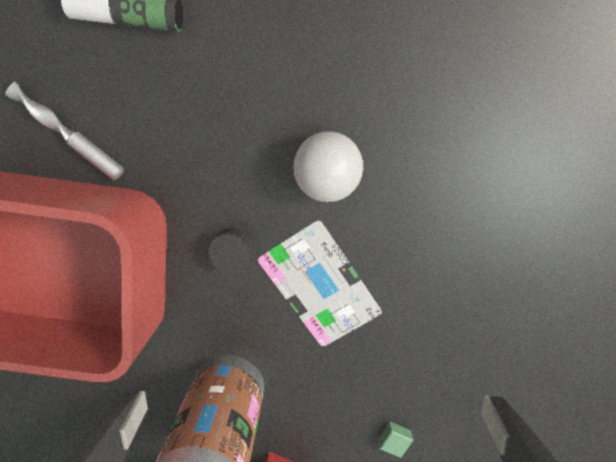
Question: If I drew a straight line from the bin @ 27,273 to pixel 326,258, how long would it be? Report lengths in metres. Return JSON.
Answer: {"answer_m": 0.220}

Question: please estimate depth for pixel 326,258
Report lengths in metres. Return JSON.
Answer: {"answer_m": 0.331}

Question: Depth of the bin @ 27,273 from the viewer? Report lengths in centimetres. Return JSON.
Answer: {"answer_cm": 33.9}

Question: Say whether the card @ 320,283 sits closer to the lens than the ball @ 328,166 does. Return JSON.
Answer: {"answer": false}

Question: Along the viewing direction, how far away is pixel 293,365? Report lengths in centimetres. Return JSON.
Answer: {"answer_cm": 35.8}

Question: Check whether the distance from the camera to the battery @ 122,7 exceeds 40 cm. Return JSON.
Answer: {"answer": false}

